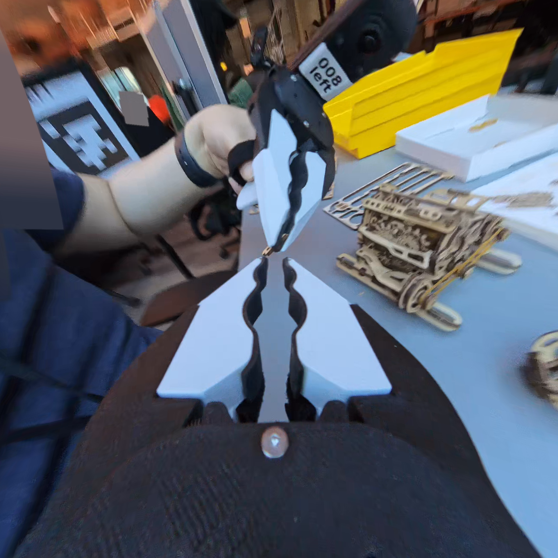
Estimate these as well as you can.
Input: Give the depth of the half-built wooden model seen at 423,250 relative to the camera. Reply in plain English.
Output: The camera is separated from the half-built wooden model seen at 423,250 by 7.5 in.
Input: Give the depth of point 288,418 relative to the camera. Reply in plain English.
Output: The camera is separated from point 288,418 by 7.3 in.
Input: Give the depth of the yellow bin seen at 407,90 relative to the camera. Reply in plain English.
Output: The camera is separated from the yellow bin seen at 407,90 by 16.1 in.
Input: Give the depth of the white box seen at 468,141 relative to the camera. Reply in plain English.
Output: The camera is separated from the white box seen at 468,141 by 15.4 in.
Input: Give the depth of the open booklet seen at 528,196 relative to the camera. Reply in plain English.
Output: The camera is separated from the open booklet seen at 528,196 by 9.9 in.
